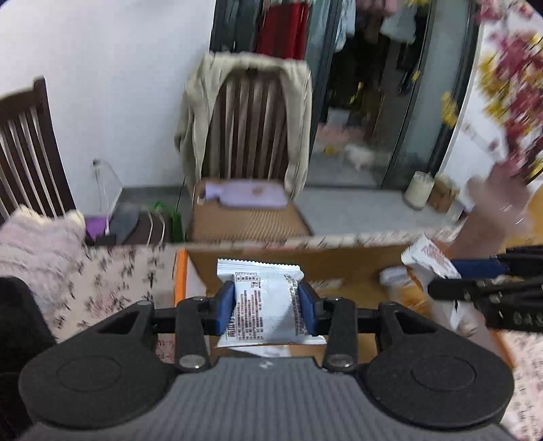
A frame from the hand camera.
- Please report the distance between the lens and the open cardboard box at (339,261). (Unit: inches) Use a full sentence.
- The open cardboard box at (339,261) has a depth from the camera of 10.8 inches.
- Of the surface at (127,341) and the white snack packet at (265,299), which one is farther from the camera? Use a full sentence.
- When the white snack packet at (265,299) and the surface at (127,341) are compared by camera distance, the farther is the white snack packet at (265,299).
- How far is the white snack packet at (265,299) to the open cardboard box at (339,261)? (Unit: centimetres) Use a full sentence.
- The 3D distance between the white snack packet at (265,299) and the open cardboard box at (339,261) comes to 16.5 centimetres.
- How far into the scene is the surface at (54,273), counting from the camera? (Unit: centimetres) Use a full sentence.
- The range from the camera to the surface at (54,273) is 22.5 centimetres.
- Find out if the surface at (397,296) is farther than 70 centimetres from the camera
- no
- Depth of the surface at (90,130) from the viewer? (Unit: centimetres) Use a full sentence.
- Along the camera's viewing axis, the surface at (90,130) is 91.5 centimetres out.
